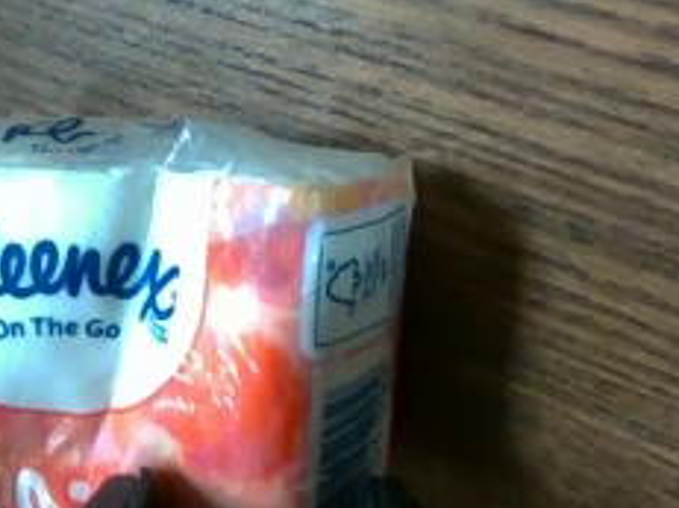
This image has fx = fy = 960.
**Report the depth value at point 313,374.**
Approximately 84 mm

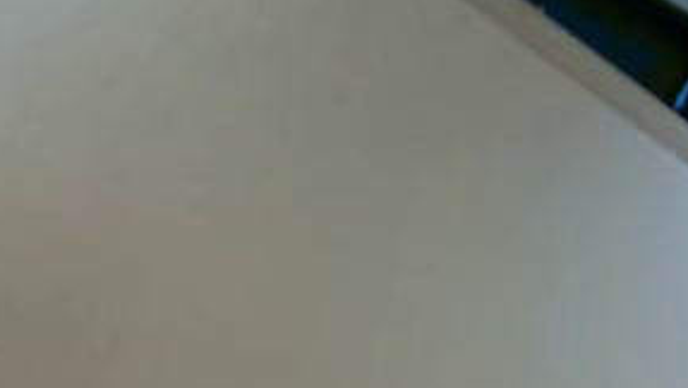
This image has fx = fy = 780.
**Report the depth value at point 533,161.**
Approximately 765 mm

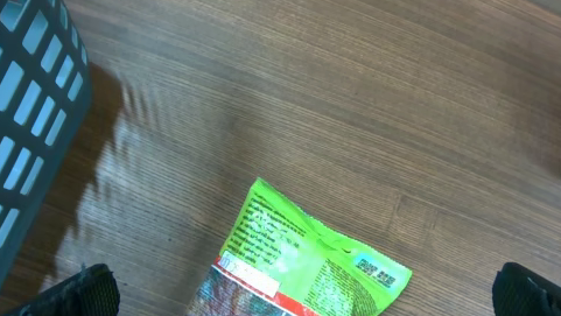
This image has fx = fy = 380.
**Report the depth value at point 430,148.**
Approximately 353 mm

